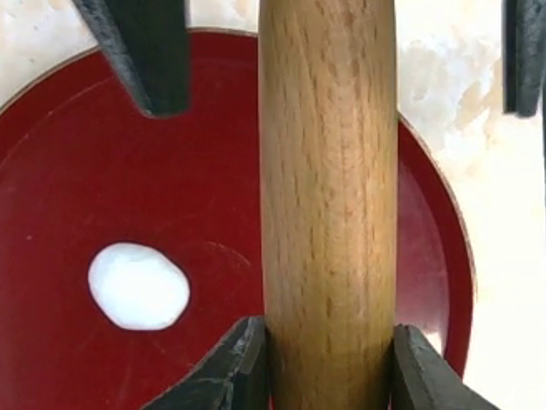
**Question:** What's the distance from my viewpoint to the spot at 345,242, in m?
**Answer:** 0.12

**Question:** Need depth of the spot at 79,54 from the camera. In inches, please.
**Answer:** 16

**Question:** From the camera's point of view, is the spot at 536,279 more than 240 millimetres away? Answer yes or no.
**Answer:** Yes

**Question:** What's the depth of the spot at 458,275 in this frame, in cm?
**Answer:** 40

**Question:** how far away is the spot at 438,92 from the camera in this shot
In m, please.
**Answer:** 0.42

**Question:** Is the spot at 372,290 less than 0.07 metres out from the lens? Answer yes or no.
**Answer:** No

